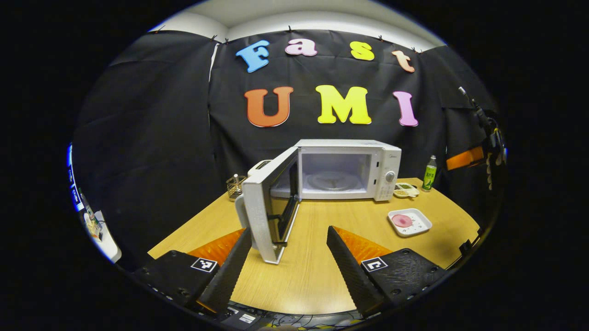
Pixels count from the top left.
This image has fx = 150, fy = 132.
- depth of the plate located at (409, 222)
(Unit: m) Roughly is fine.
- 0.34 m.
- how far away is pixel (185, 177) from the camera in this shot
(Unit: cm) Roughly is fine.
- 68 cm.
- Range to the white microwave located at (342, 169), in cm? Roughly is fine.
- 68 cm.
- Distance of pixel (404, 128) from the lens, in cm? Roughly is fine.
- 73 cm.
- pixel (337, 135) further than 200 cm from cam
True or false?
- False.
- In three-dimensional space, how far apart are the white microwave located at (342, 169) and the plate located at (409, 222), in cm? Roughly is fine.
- 42 cm.
